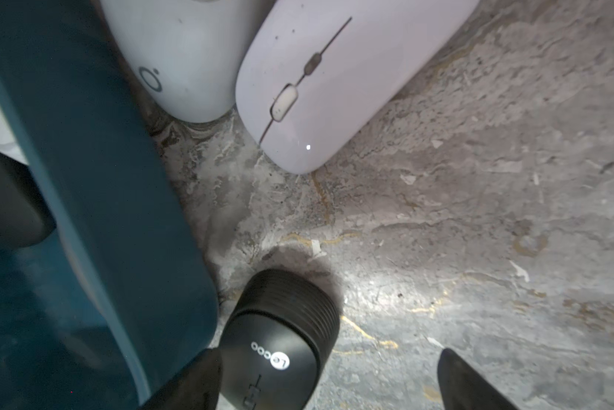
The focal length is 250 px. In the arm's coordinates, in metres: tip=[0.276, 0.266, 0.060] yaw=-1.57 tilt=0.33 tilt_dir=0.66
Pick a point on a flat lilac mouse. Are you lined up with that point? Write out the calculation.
Flat lilac mouse: at (333, 84)
Spot straight below the gripper: (350, 295)
Gap right in the image ≈ -0.005 m
Gap up in the image ≈ 0.098 m
Image right, in the arm's axes = (cos(yaw), sin(yaw)) = (cos(-1.57), sin(-1.57)) = (0.001, -1.000)
Image up, in the arm's axes = (-sin(yaw), cos(yaw)) = (1.000, 0.001)
Move = gap right · image right + gap up · image up = -0.005 · (0.001, -1.000) + 0.098 · (1.000, 0.001) = (0.098, 0.005) m
Goal = tip + move = (0.276, 0.266) + (0.098, 0.005) = (0.374, 0.271) m
Length of the move = √(0.098² + 0.005²) = 0.098 m
Lined up (within 0.02 m)? 0.098 ≥ 0.02, so no
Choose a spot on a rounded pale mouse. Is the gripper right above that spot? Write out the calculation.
Rounded pale mouse: at (181, 58)
Spot straight below the gripper: (350, 295)
Gap right in the image ≈ -0.070 m
Gap up in the image ≈ 0.109 m
Image right, in the arm's axes = (cos(yaw), sin(yaw)) = (cos(-1.57), sin(-1.57)) = (0.001, -1.000)
Image up, in the arm's axes = (-sin(yaw), cos(yaw)) = (1.000, 0.001)
Move = gap right · image right + gap up · image up = -0.070 · (0.001, -1.000) + 0.109 · (1.000, 0.001) = (0.109, 0.070) m
Goal = tip + move = (0.276, 0.266) + (0.109, 0.070) = (0.385, 0.336) m
Length of the move = √(0.109² + 0.070²) = 0.130 m
Lined up (within 0.02 m)? 0.130 ≥ 0.02, so no
